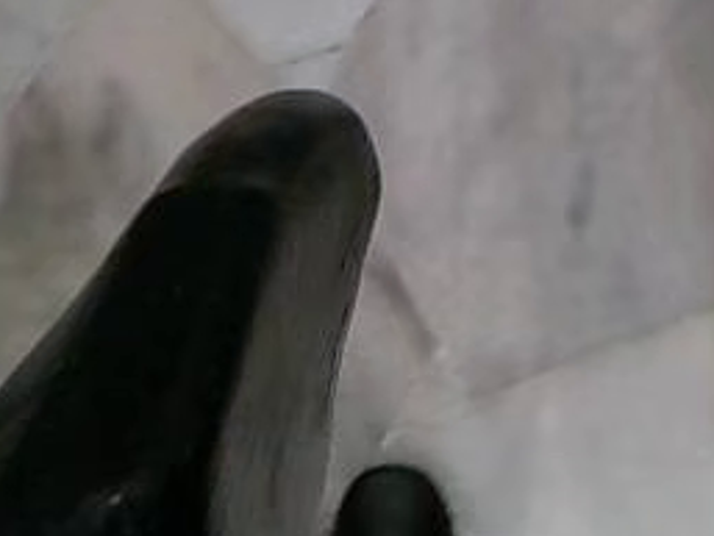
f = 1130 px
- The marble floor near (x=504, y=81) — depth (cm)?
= 69.4
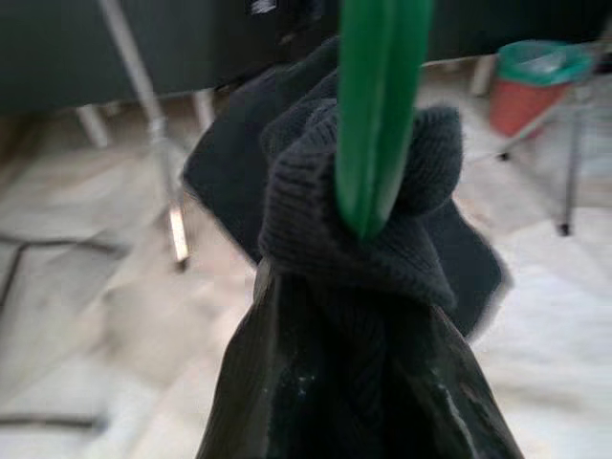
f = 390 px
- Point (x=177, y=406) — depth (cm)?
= 80.3
